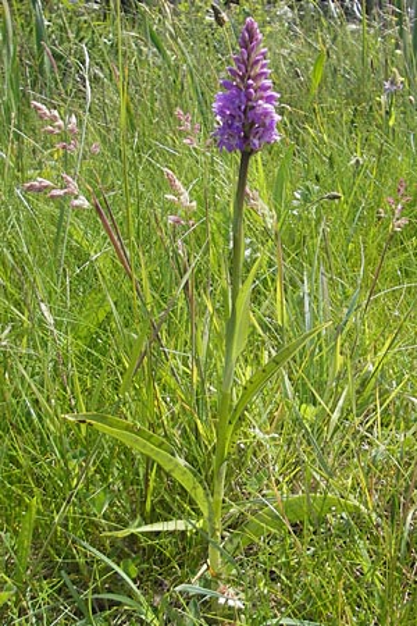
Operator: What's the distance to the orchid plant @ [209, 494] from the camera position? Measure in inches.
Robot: The orchid plant @ [209, 494] sits about 32 inches away.
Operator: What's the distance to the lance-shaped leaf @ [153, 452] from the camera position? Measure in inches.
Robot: The lance-shaped leaf @ [153, 452] sits about 31 inches away.
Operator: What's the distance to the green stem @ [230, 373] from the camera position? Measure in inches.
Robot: The green stem @ [230, 373] sits about 32 inches away.
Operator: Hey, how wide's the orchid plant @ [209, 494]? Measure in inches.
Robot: My estimate is 7 inches.
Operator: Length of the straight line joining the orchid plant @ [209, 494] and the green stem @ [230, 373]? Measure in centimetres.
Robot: Just about 8 centimetres.
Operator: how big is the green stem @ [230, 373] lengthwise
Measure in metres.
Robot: Estimated 0.28 metres.
